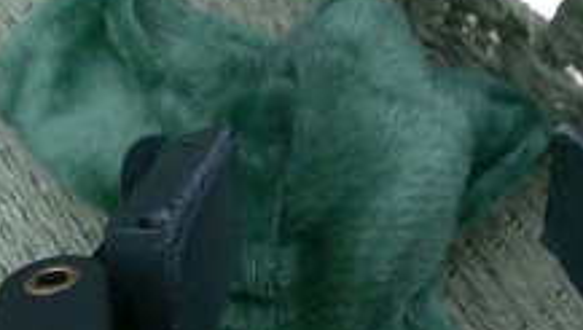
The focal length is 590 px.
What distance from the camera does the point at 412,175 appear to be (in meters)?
0.14

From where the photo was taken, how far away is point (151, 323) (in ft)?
0.24

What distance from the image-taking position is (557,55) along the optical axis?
0.15 metres

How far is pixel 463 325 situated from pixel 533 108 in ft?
0.25

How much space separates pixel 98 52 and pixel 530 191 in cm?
16.6

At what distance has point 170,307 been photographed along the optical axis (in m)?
0.07

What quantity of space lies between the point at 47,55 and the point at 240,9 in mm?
75

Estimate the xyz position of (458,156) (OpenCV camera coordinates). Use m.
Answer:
(0.042, -0.002, 0.145)

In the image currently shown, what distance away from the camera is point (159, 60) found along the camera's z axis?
22.0cm

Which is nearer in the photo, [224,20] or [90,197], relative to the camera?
[90,197]

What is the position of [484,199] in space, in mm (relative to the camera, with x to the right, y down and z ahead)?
(60, 11, 176)

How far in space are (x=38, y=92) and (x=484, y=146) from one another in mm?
154

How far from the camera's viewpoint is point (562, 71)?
154 mm

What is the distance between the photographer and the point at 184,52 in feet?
0.74

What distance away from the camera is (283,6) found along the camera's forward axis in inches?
9.29

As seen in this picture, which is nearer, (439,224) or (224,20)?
(439,224)

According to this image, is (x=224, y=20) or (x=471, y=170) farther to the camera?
(x=224, y=20)

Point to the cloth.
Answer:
(366, 103)
